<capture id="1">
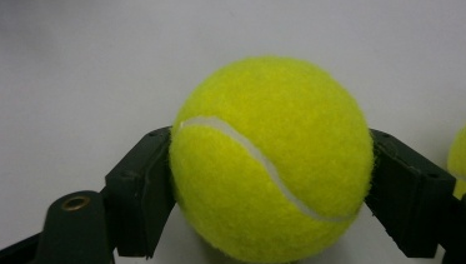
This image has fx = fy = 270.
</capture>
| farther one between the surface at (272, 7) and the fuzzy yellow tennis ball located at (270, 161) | surface at (272, 7) |
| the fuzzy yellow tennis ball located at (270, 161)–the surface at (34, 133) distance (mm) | 124 |
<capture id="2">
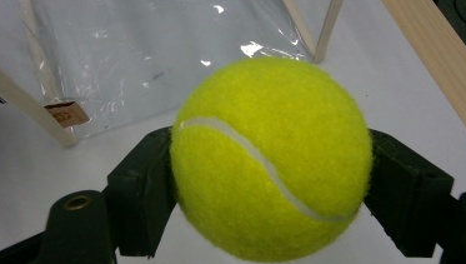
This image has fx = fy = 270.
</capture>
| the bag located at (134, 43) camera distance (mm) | 263 |
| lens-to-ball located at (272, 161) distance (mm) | 64 |
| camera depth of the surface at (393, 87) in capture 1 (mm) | 148 |
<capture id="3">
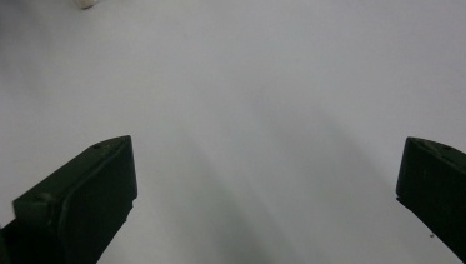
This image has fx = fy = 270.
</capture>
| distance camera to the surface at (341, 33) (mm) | 220 |
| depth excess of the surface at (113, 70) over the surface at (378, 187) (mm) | 39 |
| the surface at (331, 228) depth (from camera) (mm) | 154 |
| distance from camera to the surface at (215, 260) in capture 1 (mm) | 109 |
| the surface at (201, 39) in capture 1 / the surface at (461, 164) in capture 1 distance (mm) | 139 |
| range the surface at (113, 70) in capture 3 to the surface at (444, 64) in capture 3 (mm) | 255 |
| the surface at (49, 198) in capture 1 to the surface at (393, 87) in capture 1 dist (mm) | 179 |
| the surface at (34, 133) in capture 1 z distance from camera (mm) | 132 |
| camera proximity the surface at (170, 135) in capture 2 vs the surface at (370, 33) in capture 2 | surface at (170, 135) in capture 2 |
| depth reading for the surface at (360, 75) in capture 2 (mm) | 275 |
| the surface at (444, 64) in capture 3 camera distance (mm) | 205 |
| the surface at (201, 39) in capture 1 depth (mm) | 160 |
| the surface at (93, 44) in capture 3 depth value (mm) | 214 |
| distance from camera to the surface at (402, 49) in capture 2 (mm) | 292 |
